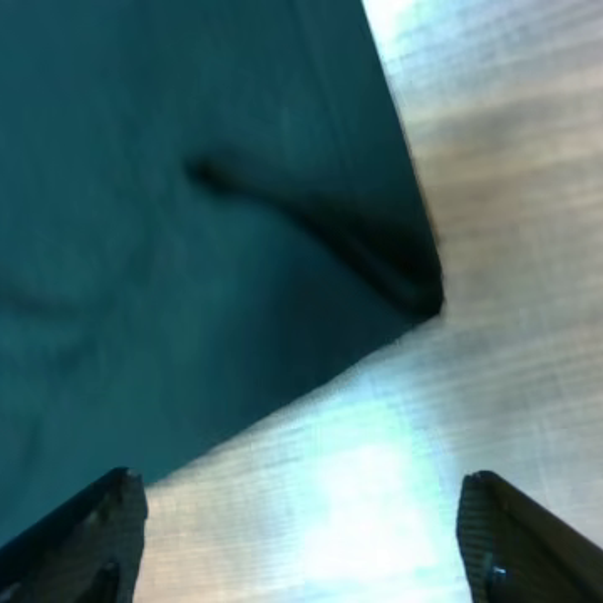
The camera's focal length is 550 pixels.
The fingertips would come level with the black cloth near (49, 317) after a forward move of 0.096m.
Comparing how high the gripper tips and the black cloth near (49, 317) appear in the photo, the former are lower.
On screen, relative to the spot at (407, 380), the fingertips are lower.
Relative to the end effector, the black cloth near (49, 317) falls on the left.
